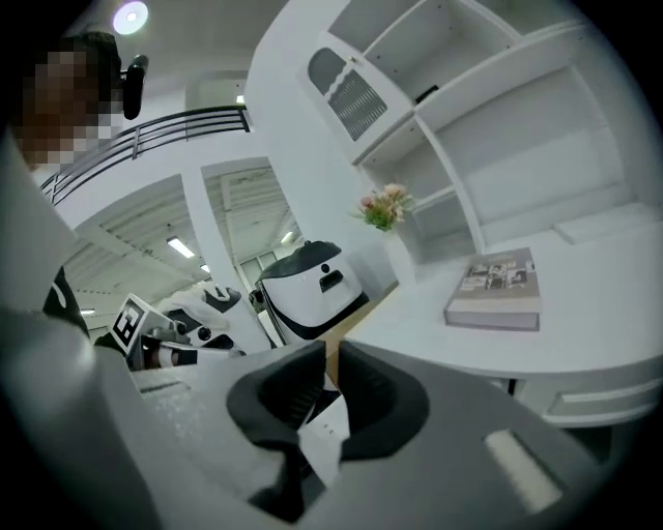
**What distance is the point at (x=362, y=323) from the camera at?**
~0.449 metres

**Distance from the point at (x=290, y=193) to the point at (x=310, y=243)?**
~1.000 metres

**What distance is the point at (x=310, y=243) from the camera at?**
~0.901 metres

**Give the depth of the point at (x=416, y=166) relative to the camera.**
~0.612 metres

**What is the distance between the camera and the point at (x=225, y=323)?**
~0.555 metres

